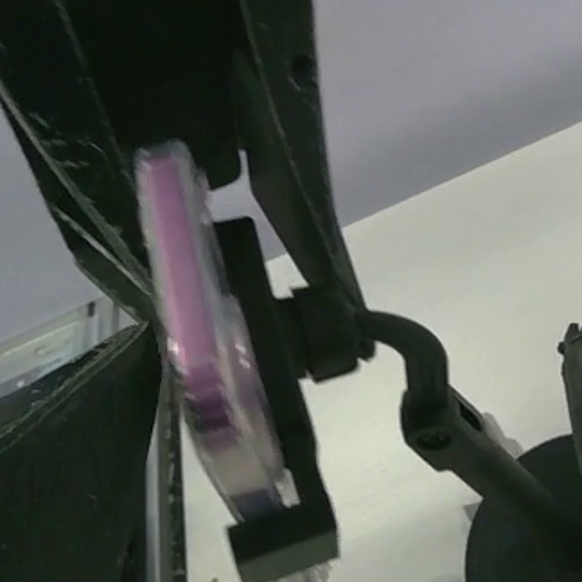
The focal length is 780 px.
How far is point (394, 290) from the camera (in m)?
0.659
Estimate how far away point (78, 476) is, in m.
0.104
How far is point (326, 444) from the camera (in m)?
0.576
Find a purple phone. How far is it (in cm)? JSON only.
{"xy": [211, 356], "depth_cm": 13.4}
